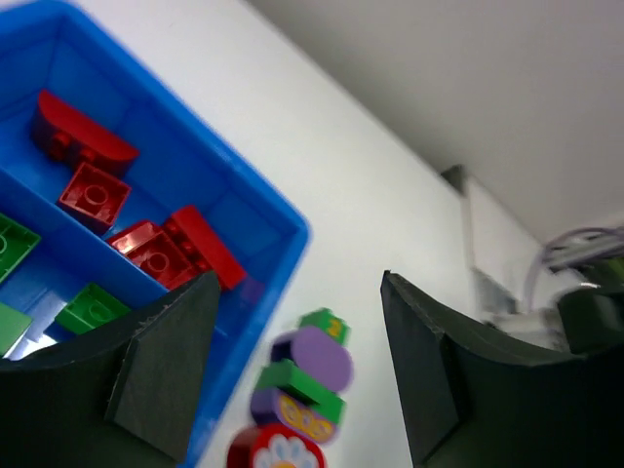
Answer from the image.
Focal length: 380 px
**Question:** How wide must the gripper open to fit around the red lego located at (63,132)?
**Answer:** Approximately 3.1cm.

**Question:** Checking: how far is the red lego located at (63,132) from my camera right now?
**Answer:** Roughly 22.5cm.

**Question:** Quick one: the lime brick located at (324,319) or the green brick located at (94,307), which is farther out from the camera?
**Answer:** Looks like the lime brick.

